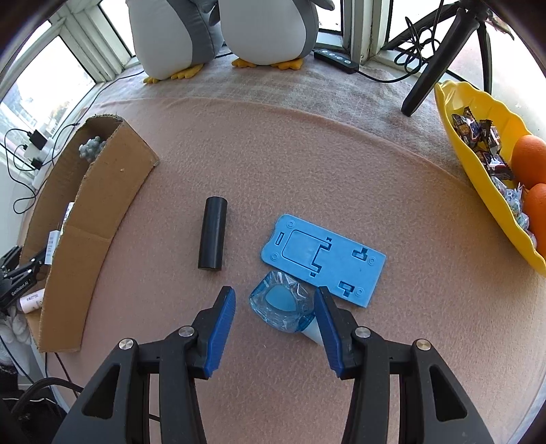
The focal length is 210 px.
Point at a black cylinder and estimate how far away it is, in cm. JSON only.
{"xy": [211, 247], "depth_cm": 13.7}
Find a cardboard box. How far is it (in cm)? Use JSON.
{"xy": [103, 188], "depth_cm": 13.6}
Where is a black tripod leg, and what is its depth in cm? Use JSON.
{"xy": [423, 85], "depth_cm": 12.8}
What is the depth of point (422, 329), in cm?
11.1
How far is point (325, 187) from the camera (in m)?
0.151
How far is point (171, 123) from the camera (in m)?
0.207
